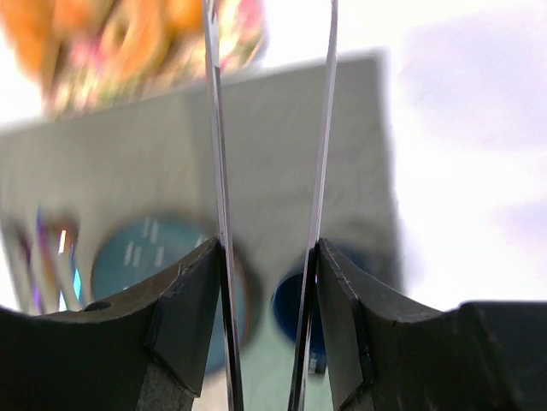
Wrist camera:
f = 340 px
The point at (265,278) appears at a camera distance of thirty-eight centimetres.
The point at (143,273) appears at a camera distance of forty-two centimetres.
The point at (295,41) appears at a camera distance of thirty-four centimetres.
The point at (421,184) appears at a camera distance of thirty-three centimetres.
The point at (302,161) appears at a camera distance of thirty-six centimetres.
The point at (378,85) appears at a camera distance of thirty-three centimetres.
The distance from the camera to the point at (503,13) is thirty centimetres.
